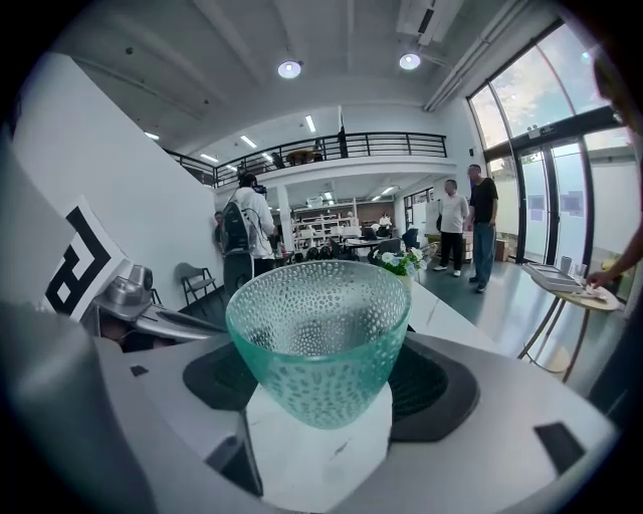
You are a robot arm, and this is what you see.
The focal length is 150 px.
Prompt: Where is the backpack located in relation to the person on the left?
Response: On the person's back

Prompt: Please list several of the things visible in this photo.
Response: Glass vessel, people, chair, white flowers, small table, railing, ceiling lights

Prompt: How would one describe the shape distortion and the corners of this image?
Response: The image shows wide-angle, fisheye-like distortion with darkened corners.

Prompt: Please report the distance between the lens and point (284, 164).
Response: ~3.98 m.

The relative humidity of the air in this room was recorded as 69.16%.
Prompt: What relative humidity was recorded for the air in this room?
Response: The recorded relative humidity was 69.16%.

Prompt: which of the cup @ (318, 342) and point (288, 165) does the camera see from farther away
Response: Point (288, 165).

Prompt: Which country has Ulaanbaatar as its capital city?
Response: Ulaanbaatar is the capital city of Mongolia.

Prompt: For this photo, is point (208, 260) or point (310, 127) closer to the camera?
Response: Point (208, 260).

